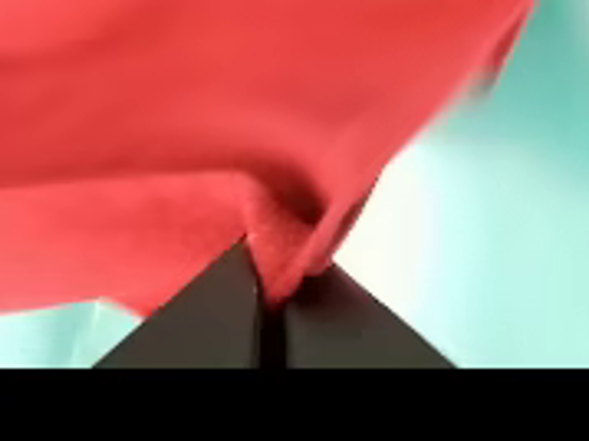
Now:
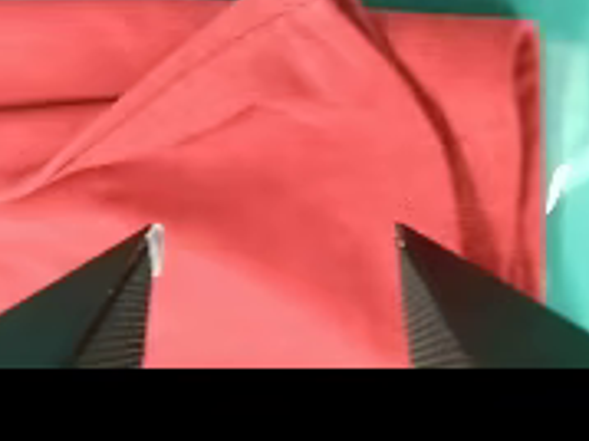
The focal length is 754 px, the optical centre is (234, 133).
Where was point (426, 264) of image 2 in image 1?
on the gripper
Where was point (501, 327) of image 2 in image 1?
on the gripper
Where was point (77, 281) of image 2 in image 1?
on the gripper
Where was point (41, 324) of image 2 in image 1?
on the gripper
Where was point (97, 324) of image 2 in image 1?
on the gripper
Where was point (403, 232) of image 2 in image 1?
on the gripper
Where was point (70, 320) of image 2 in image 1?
on the gripper
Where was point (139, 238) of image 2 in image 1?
on the gripper
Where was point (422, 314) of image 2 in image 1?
on the gripper
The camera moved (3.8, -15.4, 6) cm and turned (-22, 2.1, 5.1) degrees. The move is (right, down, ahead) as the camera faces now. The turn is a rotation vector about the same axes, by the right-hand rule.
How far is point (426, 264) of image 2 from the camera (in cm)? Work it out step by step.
Same point in image 1: it moves with the camera, so can't triangulate
Estimated depth ≈ 14.1 cm
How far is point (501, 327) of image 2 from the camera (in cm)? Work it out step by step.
Same point in image 1: it moves with the camera, so can't triangulate
Estimated depth ≈ 11.3 cm
